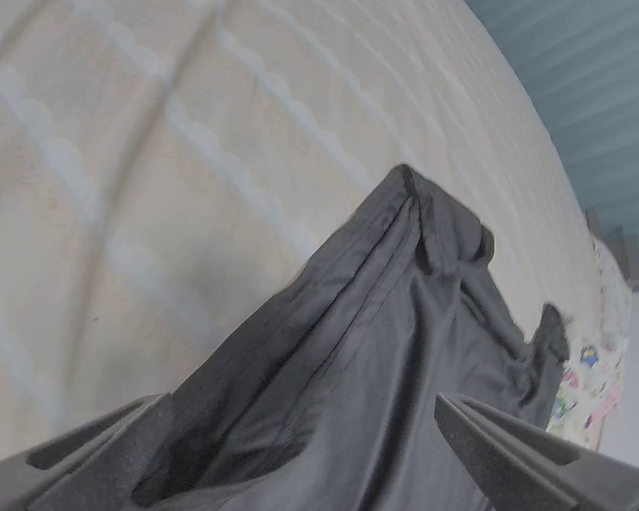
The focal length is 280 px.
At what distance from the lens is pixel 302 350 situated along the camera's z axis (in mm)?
156

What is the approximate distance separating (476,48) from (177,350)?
847 mm

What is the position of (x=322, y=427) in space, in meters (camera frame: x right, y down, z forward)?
(0.003, 0.103, 0.153)

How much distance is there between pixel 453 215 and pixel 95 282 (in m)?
0.256

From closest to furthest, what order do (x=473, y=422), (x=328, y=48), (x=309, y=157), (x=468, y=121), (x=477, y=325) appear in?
1. (x=473, y=422)
2. (x=309, y=157)
3. (x=328, y=48)
4. (x=477, y=325)
5. (x=468, y=121)

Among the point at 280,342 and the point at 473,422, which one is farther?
the point at 280,342

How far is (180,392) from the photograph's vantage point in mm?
118

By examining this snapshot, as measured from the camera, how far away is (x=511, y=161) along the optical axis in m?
0.452

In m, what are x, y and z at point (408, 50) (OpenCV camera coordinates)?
(0.119, -0.267, 0.314)

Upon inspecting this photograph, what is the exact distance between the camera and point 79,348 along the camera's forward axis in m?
0.097

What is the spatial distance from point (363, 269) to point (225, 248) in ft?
0.301

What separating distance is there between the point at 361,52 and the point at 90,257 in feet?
0.971

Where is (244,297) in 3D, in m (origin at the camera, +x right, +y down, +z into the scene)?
(-0.040, 0.023, 0.148)

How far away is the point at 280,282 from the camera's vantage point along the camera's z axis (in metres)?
0.162

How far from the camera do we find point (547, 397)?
341 millimetres

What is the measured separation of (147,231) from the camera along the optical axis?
125mm

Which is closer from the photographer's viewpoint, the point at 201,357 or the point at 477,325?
the point at 201,357

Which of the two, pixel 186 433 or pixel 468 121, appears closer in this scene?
pixel 186 433

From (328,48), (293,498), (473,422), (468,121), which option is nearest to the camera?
(473,422)

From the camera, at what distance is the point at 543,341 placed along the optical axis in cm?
35.9

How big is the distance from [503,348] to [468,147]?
256mm

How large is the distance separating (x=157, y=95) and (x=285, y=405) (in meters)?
0.191

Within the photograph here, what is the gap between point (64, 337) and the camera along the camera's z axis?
94 millimetres
